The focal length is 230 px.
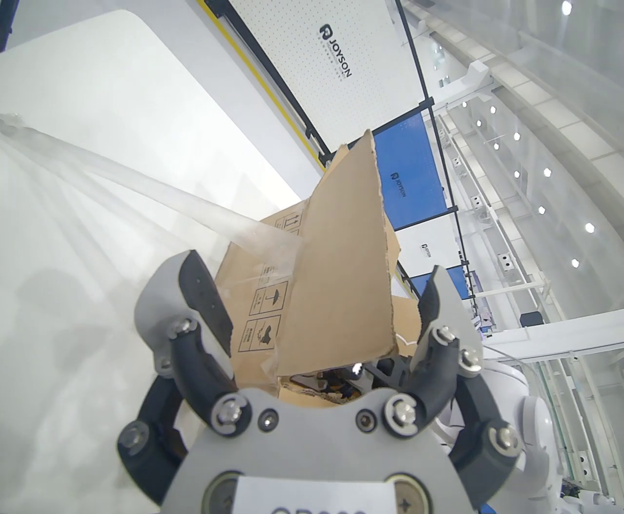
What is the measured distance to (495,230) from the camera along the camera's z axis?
6258 mm

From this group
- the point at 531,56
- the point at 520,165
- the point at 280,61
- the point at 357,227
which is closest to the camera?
the point at 357,227

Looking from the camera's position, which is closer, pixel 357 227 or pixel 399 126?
pixel 357 227

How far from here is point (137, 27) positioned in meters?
0.333

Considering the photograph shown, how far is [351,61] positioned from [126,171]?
7.153ft

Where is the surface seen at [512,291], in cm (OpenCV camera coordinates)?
(538.7, 96.9, 625.7)

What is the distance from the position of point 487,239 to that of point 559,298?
221.5 centimetres

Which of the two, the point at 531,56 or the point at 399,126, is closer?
the point at 399,126

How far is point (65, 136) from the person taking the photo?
0.231 meters

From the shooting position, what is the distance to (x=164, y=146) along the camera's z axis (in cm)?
33.0

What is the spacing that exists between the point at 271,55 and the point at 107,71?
82.02 inches

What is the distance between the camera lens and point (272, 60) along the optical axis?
1.852 metres

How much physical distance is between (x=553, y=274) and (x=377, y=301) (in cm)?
812.5

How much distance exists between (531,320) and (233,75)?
779.7cm

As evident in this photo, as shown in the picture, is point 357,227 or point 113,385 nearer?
point 357,227

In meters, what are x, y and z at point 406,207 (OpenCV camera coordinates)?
(1.123, -0.637, 2.954)

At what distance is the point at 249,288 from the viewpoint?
0.902 feet

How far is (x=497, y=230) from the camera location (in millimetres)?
6231

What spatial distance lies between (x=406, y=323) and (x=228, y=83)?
1864 millimetres

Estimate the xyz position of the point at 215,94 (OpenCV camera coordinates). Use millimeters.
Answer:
(-640, -1015, 1399)

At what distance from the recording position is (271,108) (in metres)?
1.921

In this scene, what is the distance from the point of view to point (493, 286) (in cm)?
616.8

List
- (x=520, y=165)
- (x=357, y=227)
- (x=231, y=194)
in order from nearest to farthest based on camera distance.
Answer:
(x=357, y=227) → (x=231, y=194) → (x=520, y=165)
